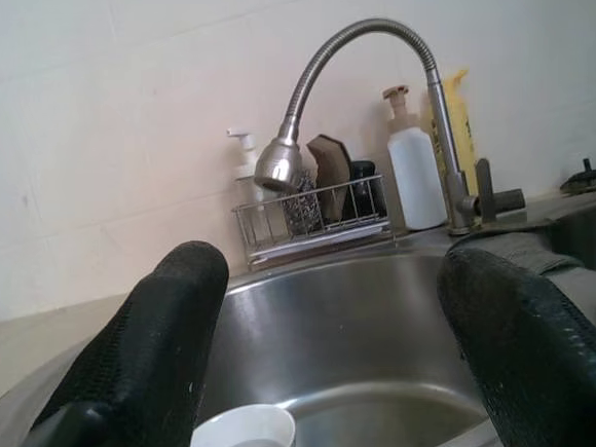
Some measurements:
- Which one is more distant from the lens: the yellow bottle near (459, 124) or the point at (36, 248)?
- The point at (36, 248), by depth.
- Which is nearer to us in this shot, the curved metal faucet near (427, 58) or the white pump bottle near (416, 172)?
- I'd say the curved metal faucet.
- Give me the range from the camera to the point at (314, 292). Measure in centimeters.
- 51.5cm, roughly.
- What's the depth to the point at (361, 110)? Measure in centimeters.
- Estimated at 60.1cm.
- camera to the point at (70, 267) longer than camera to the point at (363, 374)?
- Yep.
